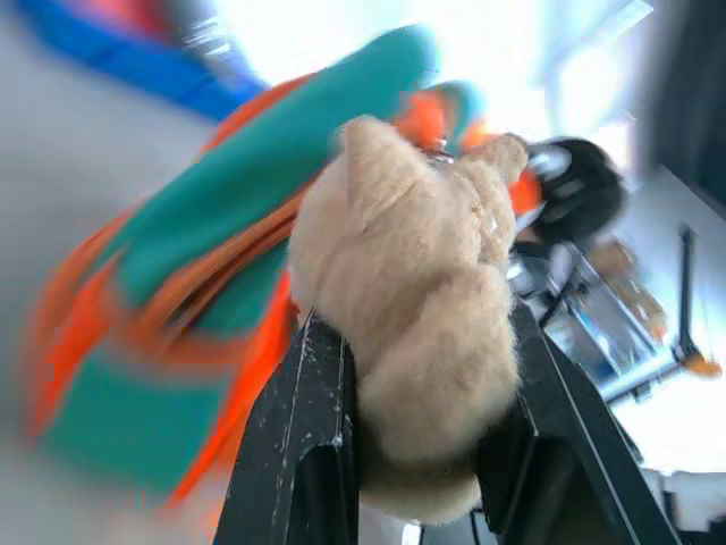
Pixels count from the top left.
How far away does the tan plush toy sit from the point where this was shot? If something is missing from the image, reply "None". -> 6.1 cm
